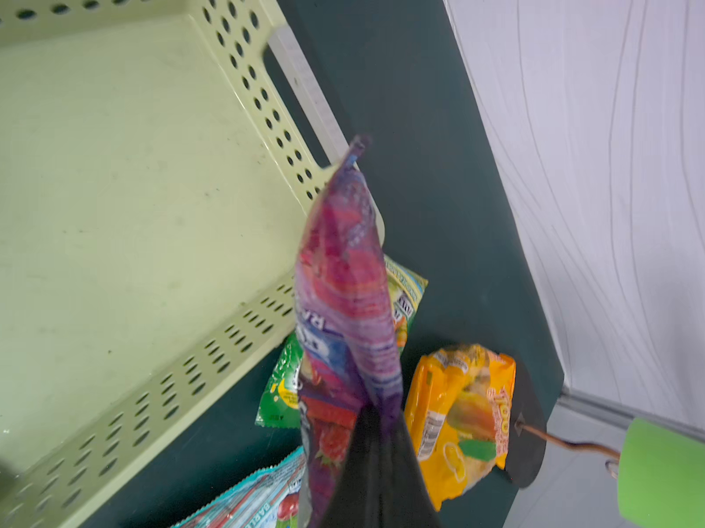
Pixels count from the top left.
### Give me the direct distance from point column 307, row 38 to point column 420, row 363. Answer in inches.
Around 12.8 in.

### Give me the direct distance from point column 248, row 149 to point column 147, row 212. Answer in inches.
Around 3.3 in.

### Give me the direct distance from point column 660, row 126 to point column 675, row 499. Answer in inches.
Around 13.3 in.

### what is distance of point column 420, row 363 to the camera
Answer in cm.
It's roughly 32.2 cm from the lens.

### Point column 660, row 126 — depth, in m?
It's roughly 0.299 m from the lens.

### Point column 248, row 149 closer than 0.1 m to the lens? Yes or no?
no

